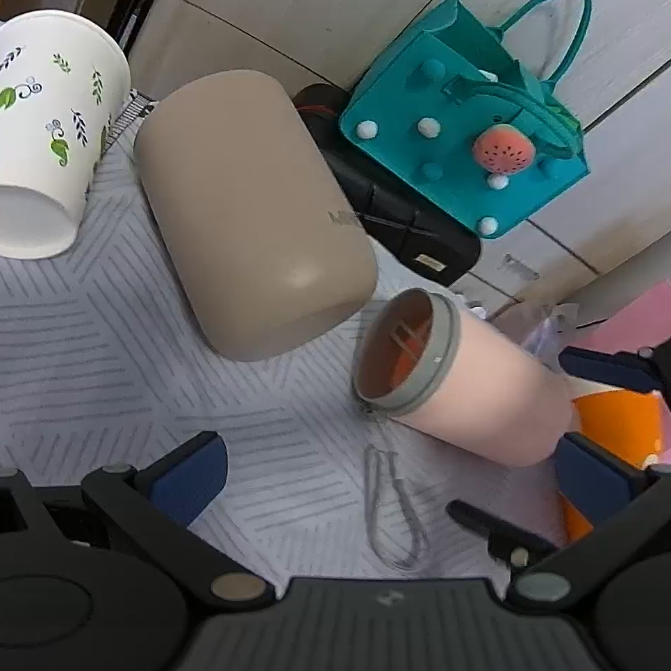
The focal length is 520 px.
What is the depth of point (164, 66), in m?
0.730
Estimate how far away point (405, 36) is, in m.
0.568
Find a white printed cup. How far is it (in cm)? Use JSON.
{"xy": [54, 76], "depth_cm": 14.3}
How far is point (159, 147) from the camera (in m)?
0.183
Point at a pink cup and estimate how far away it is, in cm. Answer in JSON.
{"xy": [433, 367], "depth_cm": 21.8}
